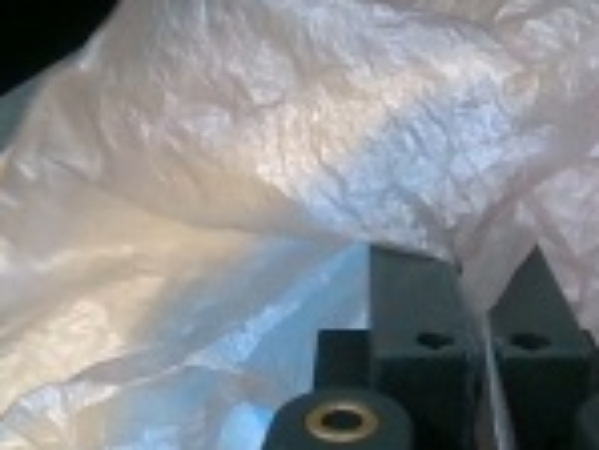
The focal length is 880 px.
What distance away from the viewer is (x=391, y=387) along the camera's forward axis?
80 mm

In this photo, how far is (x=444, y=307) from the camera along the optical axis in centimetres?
9.0

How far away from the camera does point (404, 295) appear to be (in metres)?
0.093

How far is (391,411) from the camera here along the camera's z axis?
7.4 centimetres

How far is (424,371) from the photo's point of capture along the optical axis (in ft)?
0.263
